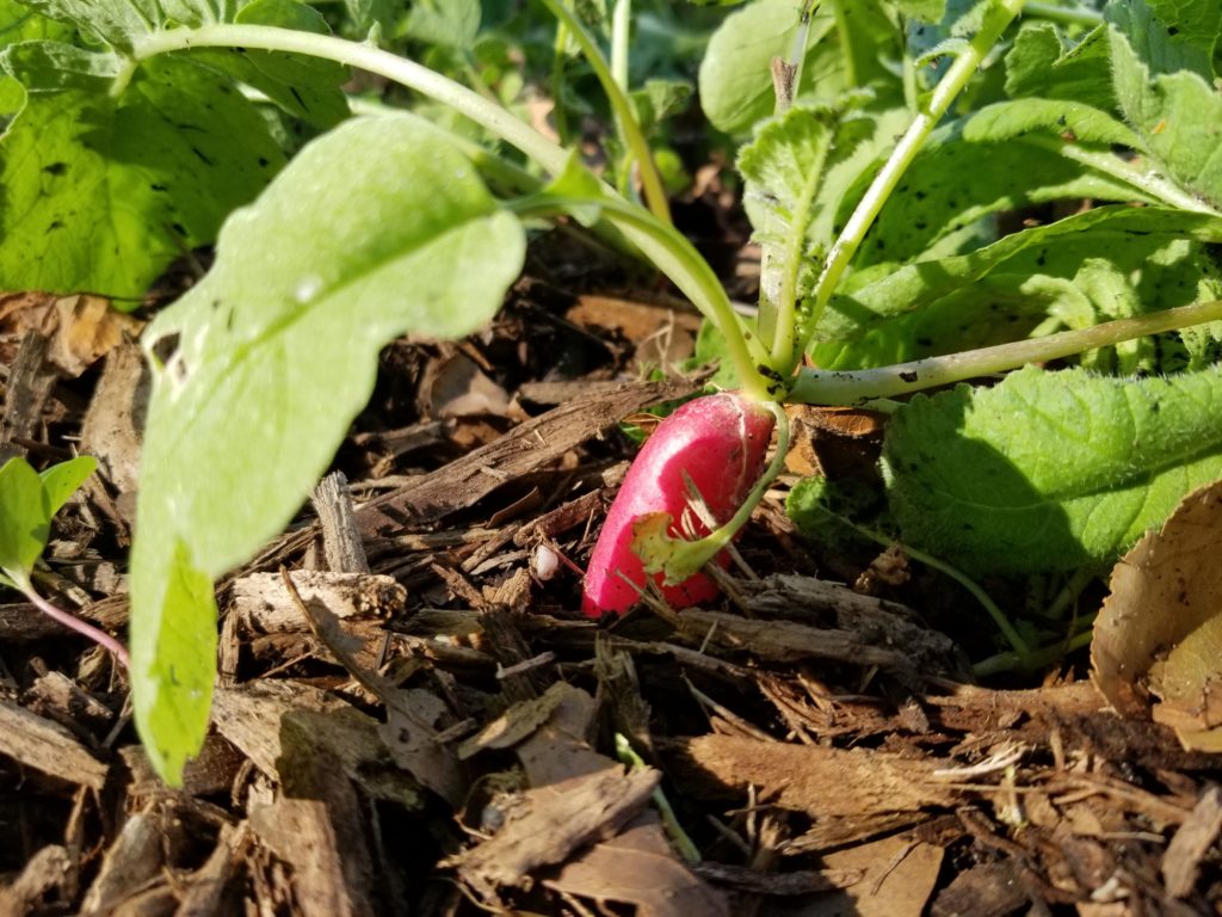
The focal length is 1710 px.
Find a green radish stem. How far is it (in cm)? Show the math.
Position in the image: (507, 131)
Edge pixels: (155, 34), (766, 361)
Span in the image = √((766 − 155)² + (361 − 34)²) = 693 px
Actual span ≈ 11.0 cm
Distance from the camera = focal length × actual span / span in the image = 1710 × 11.0 / 693 = 27.1 cm
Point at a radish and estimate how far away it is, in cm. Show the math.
Position in the image: (665, 497)
Edge pixels: (594, 616), (751, 399)
Span in the image = √((751 − 594)² + (616 − 399)²) = 268 px
Actual span ≈ 4.1 cm
Distance from the camera = focal length × actual span / span in the image = 1710 × 4.1 / 268 = 26.2 cm
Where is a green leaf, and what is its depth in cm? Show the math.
Position in the image: (297, 355)
Edge pixels: (136, 707), (434, 130)
Span in the image = √((434 − 136)² + (707 − 130)²) = 649 px
Actual span ≈ 7.9 cm
Distance from the camera = focal length × actual span / span in the image = 1710 × 7.9 / 649 = 20.8 cm
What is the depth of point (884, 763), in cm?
23.7
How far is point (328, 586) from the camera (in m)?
0.257
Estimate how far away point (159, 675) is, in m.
0.211
